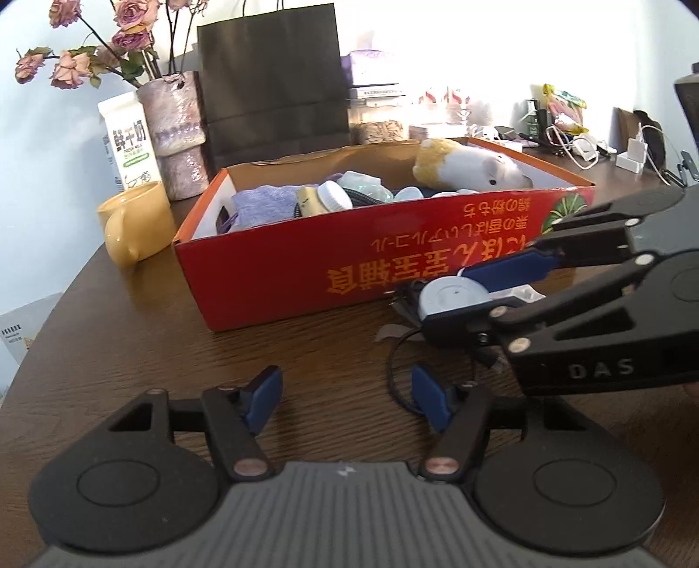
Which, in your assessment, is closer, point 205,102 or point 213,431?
point 213,431

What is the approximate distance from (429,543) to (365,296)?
0.602 feet

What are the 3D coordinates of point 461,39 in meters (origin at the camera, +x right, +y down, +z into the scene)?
(0.276, -0.607, 0.577)

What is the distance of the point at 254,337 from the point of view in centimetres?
20.7

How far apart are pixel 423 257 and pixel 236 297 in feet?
0.405

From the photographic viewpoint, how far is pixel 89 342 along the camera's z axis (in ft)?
0.716

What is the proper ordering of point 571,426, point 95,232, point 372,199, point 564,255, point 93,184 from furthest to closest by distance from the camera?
point 95,232, point 93,184, point 372,199, point 564,255, point 571,426

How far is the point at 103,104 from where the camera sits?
1.184 feet

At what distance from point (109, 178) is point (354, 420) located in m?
0.737

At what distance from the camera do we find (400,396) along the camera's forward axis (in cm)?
15.9

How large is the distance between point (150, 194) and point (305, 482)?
376mm

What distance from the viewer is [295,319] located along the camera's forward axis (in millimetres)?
218

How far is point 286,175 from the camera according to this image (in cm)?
37.3

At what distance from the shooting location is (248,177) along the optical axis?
36.4cm

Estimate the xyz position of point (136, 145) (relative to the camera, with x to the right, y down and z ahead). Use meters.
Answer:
(-0.349, -0.243, 0.420)

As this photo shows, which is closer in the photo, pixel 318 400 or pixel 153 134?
pixel 318 400

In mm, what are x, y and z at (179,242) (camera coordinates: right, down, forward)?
(-100, -29, 175)

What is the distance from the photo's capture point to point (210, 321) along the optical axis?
0.205 m

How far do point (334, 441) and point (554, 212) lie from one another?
0.223m

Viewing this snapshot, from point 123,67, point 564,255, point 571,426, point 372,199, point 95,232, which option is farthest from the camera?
point 95,232

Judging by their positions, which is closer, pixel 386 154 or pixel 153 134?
pixel 386 154

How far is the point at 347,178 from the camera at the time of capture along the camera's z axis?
0.282m

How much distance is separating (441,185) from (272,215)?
179mm
